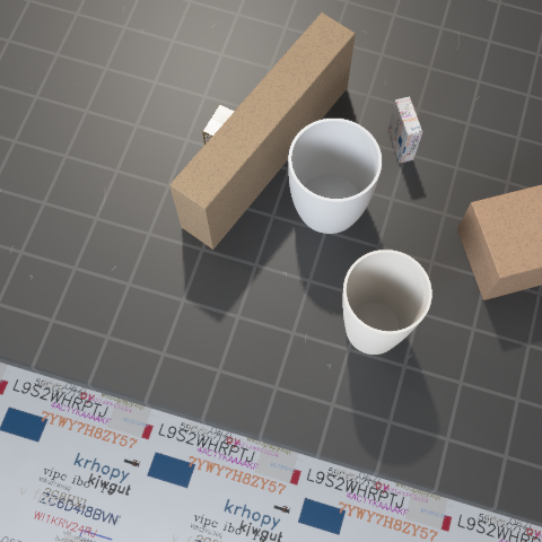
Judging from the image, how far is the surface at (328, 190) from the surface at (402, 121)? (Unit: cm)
approx. 10.0 cm

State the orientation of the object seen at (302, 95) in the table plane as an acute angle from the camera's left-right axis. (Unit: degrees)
approx. 53°

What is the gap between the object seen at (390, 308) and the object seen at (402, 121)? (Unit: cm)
approx. 14.5 cm

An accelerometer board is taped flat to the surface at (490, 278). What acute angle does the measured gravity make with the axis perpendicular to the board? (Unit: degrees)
approx. 90°

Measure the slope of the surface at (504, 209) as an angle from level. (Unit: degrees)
approx. 0°

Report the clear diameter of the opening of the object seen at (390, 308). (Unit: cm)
approx. 6.9 cm

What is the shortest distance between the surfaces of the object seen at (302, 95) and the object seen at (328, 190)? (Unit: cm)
approx. 2.1 cm

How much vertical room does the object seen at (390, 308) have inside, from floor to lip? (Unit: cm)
approx. 10.5 cm

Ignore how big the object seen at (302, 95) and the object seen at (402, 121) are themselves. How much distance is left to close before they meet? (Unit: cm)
approx. 6.2 cm

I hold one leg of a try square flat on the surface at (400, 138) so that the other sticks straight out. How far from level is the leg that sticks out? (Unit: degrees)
approx. 0°

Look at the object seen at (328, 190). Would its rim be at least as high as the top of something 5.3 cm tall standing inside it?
yes

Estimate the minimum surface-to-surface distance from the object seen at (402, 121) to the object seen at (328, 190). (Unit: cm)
approx. 4.6 cm

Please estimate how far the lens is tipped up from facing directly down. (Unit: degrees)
approx. 20°

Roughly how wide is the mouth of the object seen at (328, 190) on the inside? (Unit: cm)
approx. 7.8 cm

